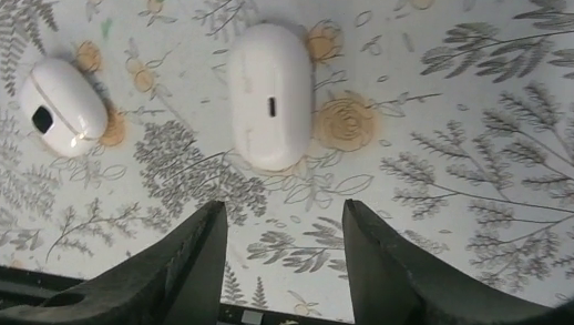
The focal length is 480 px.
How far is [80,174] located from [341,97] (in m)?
0.18

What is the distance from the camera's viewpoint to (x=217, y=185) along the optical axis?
0.27 meters

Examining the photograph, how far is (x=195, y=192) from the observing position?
276mm

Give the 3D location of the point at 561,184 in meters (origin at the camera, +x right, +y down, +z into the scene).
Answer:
(0.114, 0.009, 0.199)

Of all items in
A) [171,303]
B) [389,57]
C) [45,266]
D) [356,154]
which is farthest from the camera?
[45,266]

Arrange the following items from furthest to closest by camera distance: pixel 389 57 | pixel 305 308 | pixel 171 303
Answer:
pixel 305 308
pixel 389 57
pixel 171 303

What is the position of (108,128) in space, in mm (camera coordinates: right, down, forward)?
(-106, -20, 284)

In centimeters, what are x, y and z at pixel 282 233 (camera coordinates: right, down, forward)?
(-0.3, 3.9, 26.2)

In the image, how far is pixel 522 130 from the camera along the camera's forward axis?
19.7 cm

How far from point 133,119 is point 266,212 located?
9.3 centimetres

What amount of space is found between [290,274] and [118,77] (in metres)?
0.15

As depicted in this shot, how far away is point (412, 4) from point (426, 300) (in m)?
0.15

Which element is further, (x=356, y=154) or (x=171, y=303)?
(x=356, y=154)

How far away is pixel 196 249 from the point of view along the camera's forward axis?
10.5 cm

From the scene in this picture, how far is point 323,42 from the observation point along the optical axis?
0.22 meters

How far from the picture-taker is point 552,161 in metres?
0.20

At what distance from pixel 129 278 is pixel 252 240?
0.612ft

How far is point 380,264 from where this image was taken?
0.10 m

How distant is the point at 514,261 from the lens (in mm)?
218

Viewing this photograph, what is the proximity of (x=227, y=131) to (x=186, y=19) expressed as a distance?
6.0cm

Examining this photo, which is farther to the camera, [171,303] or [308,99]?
[308,99]

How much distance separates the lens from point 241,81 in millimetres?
212
